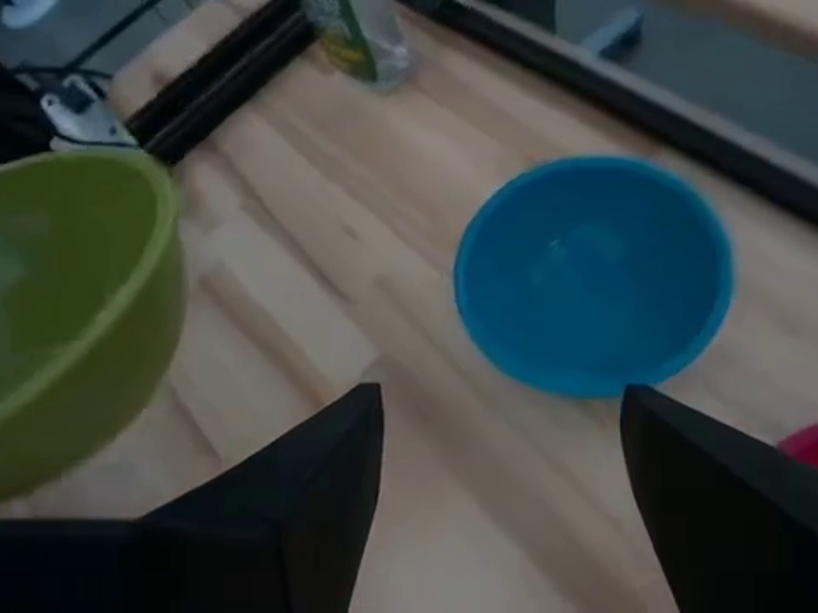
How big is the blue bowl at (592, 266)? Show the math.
Real span: about 15.2 cm
Edge pixels: (455, 276), (731, 276)
Span in pixels = 731 - 455 = 276 px
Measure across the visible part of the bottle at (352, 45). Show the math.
Real span: about 7.5 cm
Edge pixels: (322, 45), (406, 45)
Span in pixels = 406 - 322 = 84 px
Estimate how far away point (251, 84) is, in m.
0.542
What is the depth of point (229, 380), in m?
0.420
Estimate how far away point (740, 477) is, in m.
0.067
